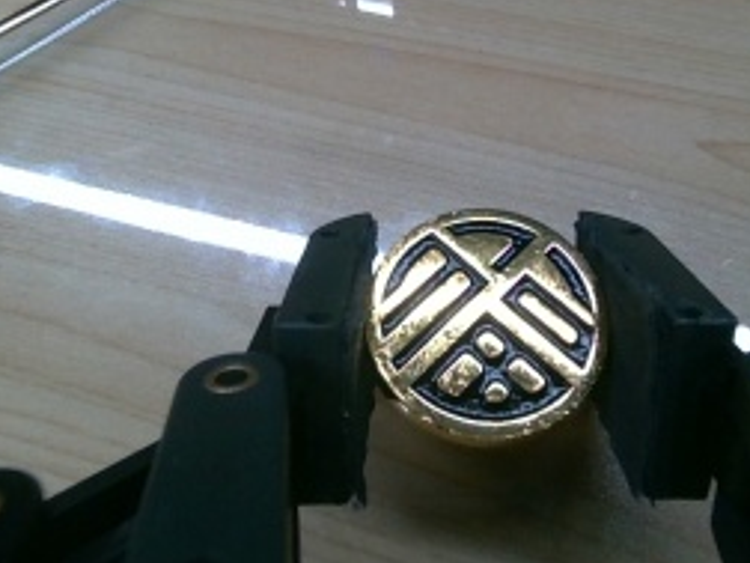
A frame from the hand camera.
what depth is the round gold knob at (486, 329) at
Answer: 8.2 cm
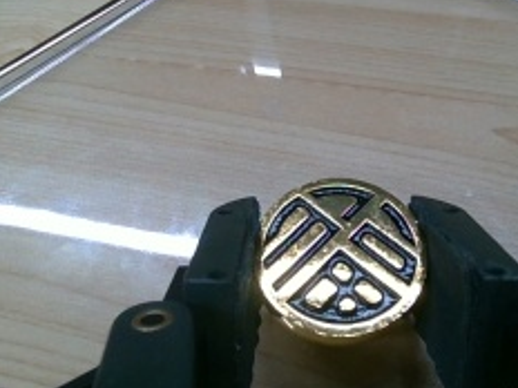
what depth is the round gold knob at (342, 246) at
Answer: 8.7 cm
